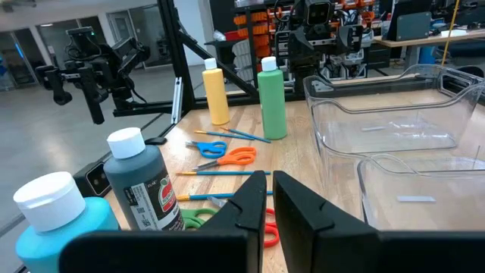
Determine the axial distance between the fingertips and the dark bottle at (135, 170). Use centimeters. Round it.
8 centimeters
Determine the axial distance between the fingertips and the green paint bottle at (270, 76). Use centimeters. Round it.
37 centimeters
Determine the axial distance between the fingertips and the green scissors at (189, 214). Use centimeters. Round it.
17 centimeters
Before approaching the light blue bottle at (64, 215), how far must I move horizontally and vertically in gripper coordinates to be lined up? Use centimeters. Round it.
left by 11 centimeters / down by 3 centimeters
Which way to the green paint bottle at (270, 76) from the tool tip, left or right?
right
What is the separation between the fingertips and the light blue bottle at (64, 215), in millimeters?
119 millimeters
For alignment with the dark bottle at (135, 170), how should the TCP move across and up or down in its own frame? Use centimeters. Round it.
left by 10 centimeters / down by 4 centimeters
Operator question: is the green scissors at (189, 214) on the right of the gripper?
no
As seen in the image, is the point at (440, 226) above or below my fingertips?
below
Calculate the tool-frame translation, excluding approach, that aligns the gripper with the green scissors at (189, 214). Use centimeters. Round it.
left by 8 centimeters / down by 15 centimeters
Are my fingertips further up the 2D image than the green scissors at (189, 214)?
yes
